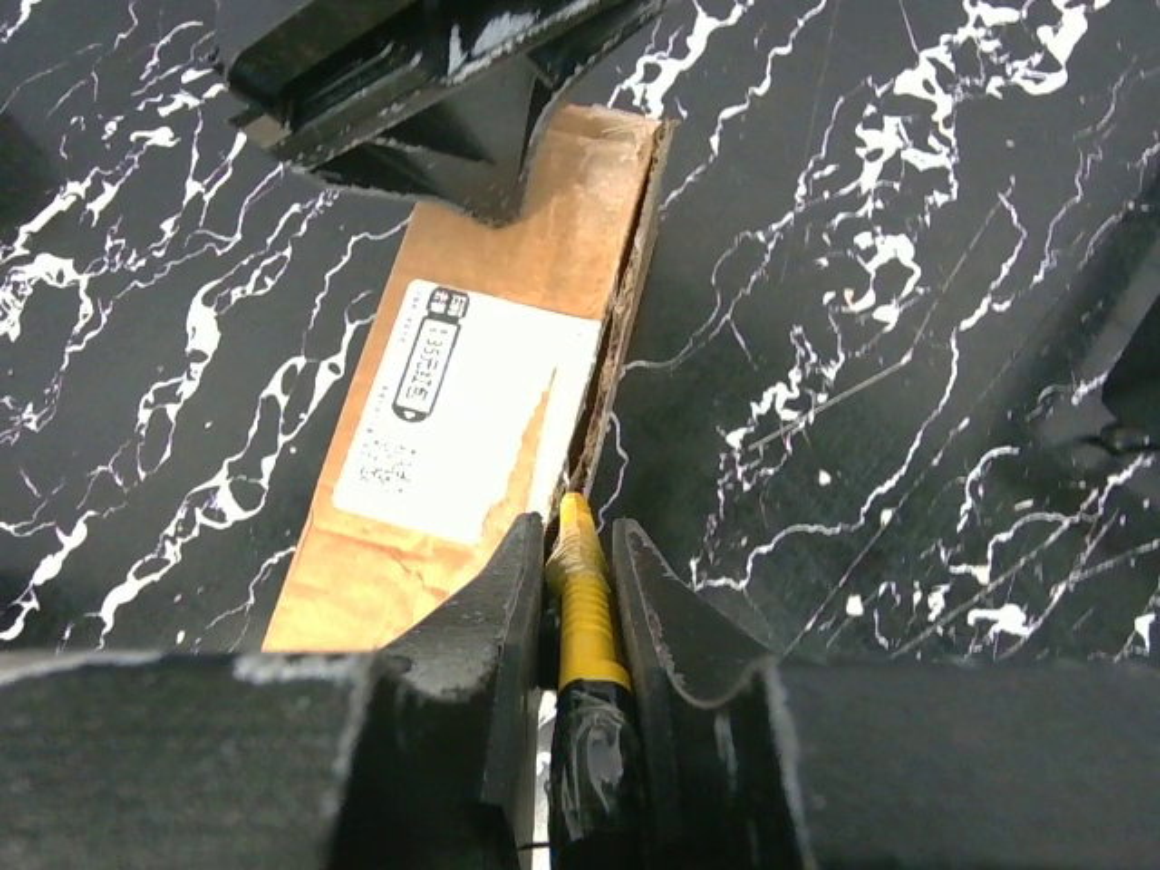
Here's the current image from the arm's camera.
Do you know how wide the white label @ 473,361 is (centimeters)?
6.4 cm

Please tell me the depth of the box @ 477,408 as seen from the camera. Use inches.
8.4 in

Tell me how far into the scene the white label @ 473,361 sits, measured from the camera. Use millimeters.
218 mm

